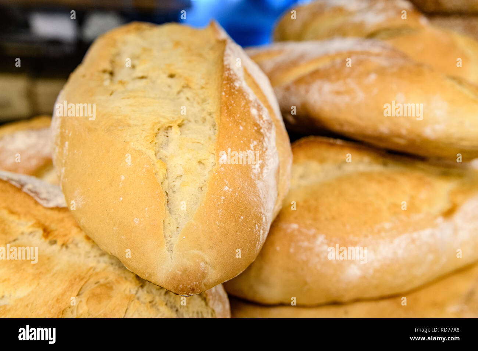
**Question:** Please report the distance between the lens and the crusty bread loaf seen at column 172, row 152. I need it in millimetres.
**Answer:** 364 mm

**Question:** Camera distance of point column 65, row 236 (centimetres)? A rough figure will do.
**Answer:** 39 cm

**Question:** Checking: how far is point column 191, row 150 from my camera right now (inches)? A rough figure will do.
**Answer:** 14 in

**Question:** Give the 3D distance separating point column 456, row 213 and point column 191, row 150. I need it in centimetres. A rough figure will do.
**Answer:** 29 cm

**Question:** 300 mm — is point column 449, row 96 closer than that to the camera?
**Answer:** nope

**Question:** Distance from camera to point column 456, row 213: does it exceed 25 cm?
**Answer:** yep

